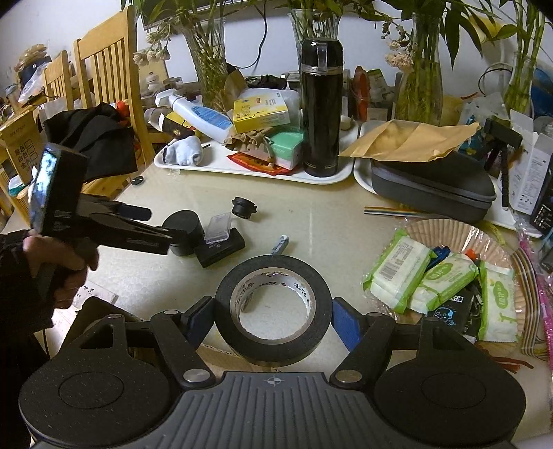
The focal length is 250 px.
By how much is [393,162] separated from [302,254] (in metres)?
0.186

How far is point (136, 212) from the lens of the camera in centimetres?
31.1

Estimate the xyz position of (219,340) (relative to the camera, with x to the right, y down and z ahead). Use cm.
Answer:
(-6.2, 11.4, 27.8)

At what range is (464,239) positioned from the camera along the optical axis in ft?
1.001

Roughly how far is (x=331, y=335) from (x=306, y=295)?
0.147 metres

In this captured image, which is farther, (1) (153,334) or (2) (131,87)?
(2) (131,87)

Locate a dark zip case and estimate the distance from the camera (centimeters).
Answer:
(432, 183), 30.3 centimeters

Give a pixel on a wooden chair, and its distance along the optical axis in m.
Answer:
[104, 86], 0.695 m

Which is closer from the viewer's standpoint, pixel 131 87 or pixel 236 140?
pixel 236 140

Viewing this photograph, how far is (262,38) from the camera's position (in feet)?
2.759

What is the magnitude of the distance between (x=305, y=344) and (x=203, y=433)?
0.097 m

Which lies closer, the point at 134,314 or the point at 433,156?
the point at 433,156

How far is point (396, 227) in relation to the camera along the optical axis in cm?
36.0

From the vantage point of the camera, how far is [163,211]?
1.419 feet

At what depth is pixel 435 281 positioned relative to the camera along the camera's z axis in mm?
246

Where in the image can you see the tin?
[185, 228]

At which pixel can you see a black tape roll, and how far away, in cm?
(273, 313), 29.6 cm

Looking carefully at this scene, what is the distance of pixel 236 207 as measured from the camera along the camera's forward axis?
0.380 metres

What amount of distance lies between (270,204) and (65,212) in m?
0.305

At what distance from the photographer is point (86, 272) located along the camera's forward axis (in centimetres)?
22.0

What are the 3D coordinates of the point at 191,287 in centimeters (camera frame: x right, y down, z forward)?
(-10.8, 6.3, 32.8)
